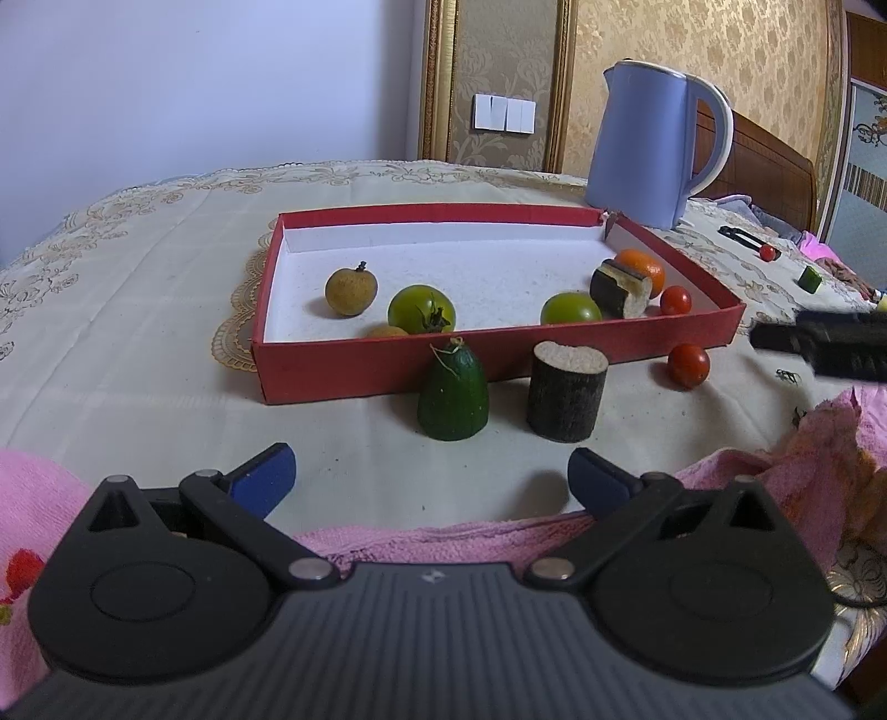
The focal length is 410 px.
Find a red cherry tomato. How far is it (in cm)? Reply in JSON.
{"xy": [674, 301], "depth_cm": 25.5}
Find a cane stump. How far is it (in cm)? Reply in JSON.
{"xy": [565, 390], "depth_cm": 16.1}
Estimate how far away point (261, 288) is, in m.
0.195
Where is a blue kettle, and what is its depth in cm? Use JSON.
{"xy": [654, 149], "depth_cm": 43.2}
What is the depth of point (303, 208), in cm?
42.3
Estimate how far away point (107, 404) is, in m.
0.162
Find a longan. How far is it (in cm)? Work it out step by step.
Position in the image: (350, 292)
Opposite edges: (326, 300), (377, 281)
Apparent size = sqrt((377 - 326)^2 + (300 - 281)^2) = 54 px
Physical size: about 3.1 cm
Distance from the camera = focal length * physical size / apparent size = 410 * 3.1 / 54 = 23.5 cm
